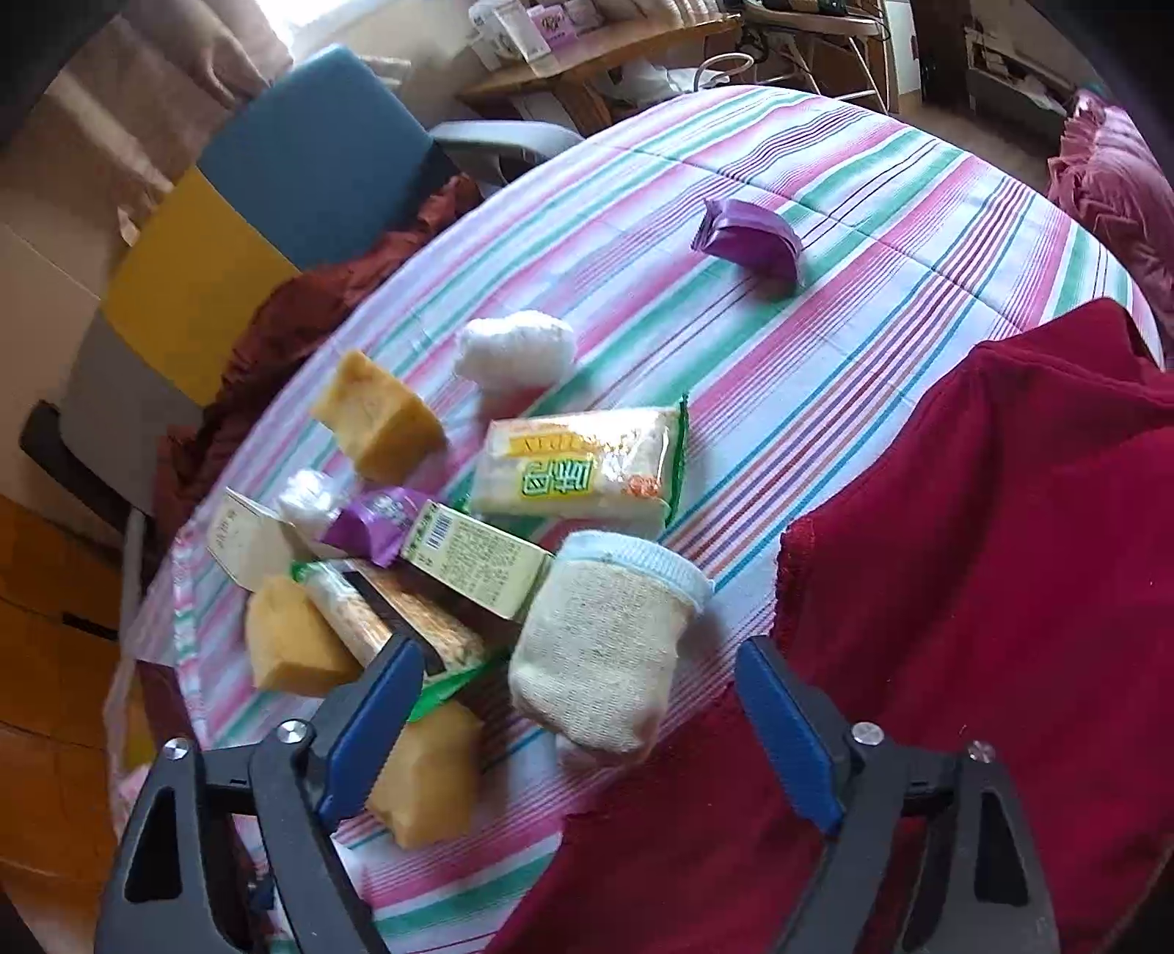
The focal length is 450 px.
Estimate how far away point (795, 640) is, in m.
0.13
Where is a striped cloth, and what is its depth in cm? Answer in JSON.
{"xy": [739, 346], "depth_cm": 20.0}
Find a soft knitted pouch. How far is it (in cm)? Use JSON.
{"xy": [593, 660], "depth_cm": 13.2}
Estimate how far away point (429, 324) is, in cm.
31.1
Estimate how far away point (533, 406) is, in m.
0.24
